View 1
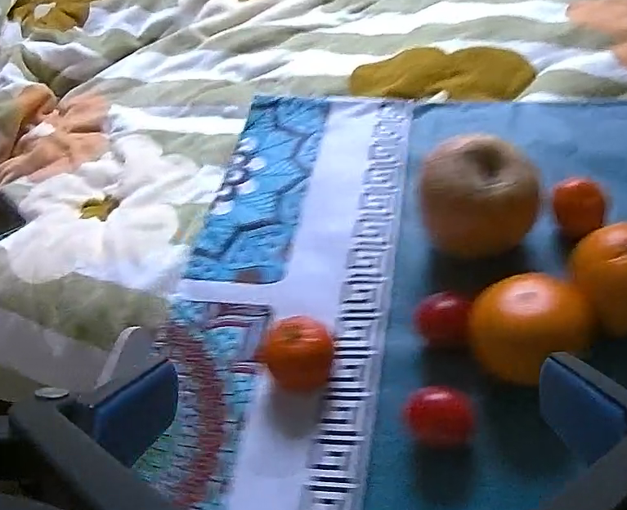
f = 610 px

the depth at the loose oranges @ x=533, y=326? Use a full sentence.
From the look of it, the loose oranges @ x=533, y=326 are 263 mm from the camera.
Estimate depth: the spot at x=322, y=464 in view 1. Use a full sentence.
The spot at x=322, y=464 in view 1 sits 283 mm from the camera.
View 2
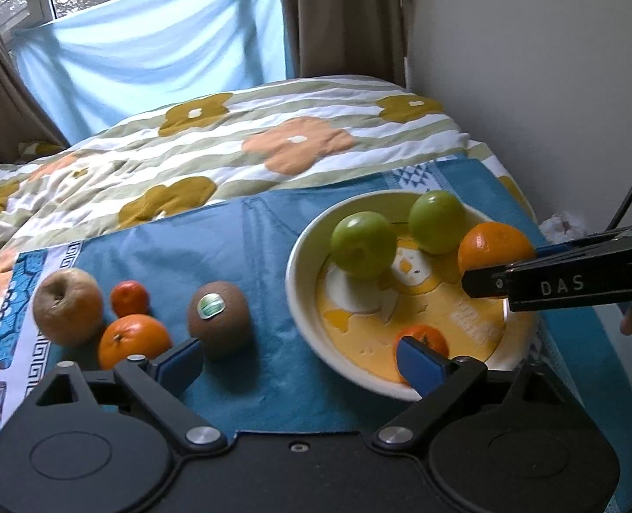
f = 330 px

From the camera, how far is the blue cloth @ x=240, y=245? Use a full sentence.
In camera coordinates, the blue cloth @ x=240, y=245 has a depth of 314 mm.
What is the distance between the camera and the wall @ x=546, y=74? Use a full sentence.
Seen from the camera, the wall @ x=546, y=74 lies at a depth of 595 mm.
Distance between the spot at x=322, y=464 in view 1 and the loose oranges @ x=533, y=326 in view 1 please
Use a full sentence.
Taking depth into account, the spot at x=322, y=464 in view 1 and the loose oranges @ x=533, y=326 in view 1 are 119 mm apart.
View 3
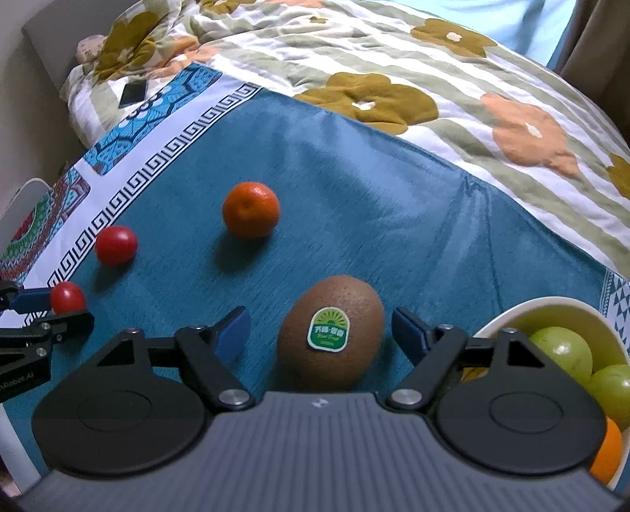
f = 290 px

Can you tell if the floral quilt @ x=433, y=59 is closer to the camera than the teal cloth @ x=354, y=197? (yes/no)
no
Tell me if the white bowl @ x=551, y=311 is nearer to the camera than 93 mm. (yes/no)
no
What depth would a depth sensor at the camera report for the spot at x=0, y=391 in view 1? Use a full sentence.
Seen from the camera, the spot at x=0, y=391 in view 1 lies at a depth of 713 mm.
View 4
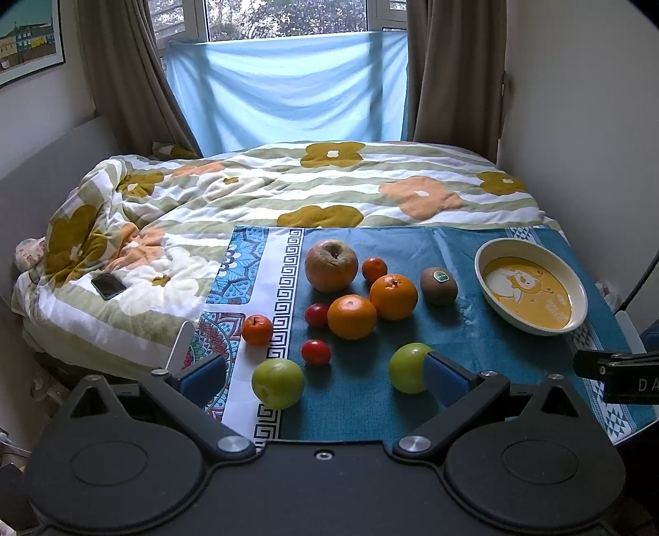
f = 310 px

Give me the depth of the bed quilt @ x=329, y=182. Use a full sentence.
From the viewpoint of this photo, the bed quilt @ x=329, y=182 is 1071 mm away.
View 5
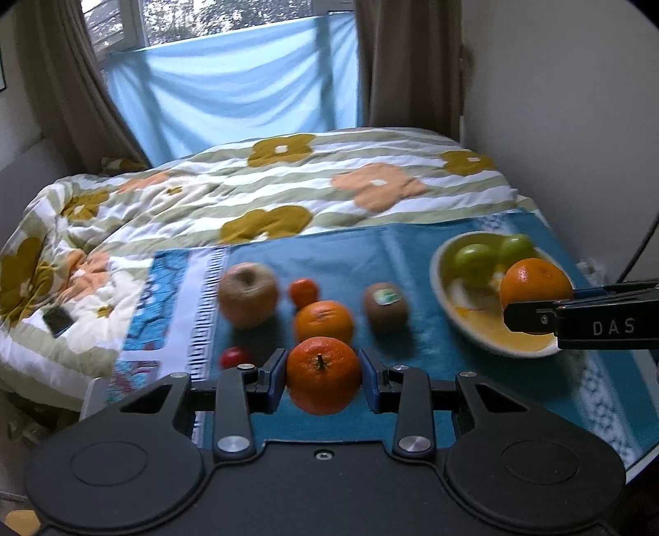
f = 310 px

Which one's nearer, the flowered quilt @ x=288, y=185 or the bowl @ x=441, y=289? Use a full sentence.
The flowered quilt @ x=288, y=185 and the bowl @ x=441, y=289 differ in depth, and the closer of them is the bowl.
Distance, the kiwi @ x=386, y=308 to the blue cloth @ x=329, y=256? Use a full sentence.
In the real scene, the kiwi @ x=386, y=308 and the blue cloth @ x=329, y=256 are separated by 140 mm, point to point.
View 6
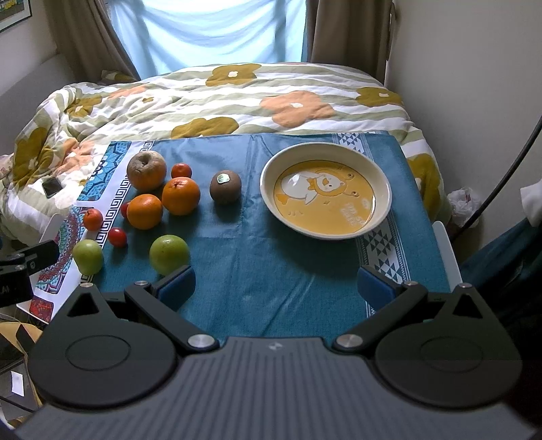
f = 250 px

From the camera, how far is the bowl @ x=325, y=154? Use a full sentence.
The bowl @ x=325, y=154 is at a depth of 436 mm.
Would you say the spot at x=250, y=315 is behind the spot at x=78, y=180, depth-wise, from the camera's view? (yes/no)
no
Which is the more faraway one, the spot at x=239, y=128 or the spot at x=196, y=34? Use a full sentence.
Of the two, the spot at x=239, y=128 and the spot at x=196, y=34, the farther is the spot at x=196, y=34.
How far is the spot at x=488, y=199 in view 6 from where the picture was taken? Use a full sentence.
Measured from the camera, the spot at x=488, y=199 in view 6 is 486 mm away.
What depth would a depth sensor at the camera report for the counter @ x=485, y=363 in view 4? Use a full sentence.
The distance from the camera to the counter @ x=485, y=363 in view 4 comes out to 326 mm.
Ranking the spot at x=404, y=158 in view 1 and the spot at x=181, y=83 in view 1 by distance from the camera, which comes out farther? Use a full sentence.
Checking the spot at x=404, y=158 in view 1 against the spot at x=181, y=83 in view 1, the farther from the camera turns out to be the spot at x=181, y=83 in view 1.
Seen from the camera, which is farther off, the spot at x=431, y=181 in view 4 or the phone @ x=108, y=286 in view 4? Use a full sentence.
Between the spot at x=431, y=181 in view 4 and the phone @ x=108, y=286 in view 4, the one lying at greater depth is the spot at x=431, y=181 in view 4.
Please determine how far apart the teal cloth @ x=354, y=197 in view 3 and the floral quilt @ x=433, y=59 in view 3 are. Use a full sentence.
The distance separating the teal cloth @ x=354, y=197 in view 3 and the floral quilt @ x=433, y=59 in view 3 is roughly 695 mm.
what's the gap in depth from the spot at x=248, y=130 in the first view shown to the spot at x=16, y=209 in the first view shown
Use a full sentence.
The additional distance from the camera to the spot at x=16, y=209 in the first view shown, beyond the spot at x=248, y=130 in the first view shown, is 328 mm.
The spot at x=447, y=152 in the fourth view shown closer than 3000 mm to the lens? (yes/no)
yes
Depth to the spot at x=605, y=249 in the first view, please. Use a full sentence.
The distance from the camera to the spot at x=605, y=249 in the first view comes out to 277 mm.
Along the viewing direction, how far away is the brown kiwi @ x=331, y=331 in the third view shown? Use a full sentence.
In camera coordinates, the brown kiwi @ x=331, y=331 in the third view shown has a depth of 129 mm.
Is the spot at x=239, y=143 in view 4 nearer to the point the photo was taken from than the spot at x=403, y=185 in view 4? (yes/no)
no
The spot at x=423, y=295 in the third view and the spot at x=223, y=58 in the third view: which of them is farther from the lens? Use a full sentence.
Of the spot at x=423, y=295 in the third view and the spot at x=223, y=58 in the third view, the camera is farther from the spot at x=223, y=58 in the third view.
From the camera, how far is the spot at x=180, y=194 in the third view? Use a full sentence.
The camera sees the spot at x=180, y=194 in the third view at a depth of 215 mm.
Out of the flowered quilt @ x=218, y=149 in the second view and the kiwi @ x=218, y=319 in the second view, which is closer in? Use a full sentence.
Out of the flowered quilt @ x=218, y=149 in the second view and the kiwi @ x=218, y=319 in the second view, closest to the camera is the kiwi.
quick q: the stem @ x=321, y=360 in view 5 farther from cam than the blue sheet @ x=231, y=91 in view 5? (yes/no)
no
